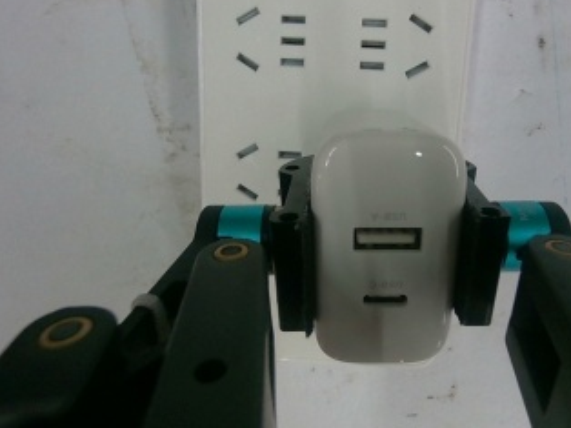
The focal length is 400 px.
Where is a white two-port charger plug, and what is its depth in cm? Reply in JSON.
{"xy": [388, 168], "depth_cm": 8.7}
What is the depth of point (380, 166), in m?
0.087
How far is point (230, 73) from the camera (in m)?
0.125
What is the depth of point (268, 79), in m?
0.124
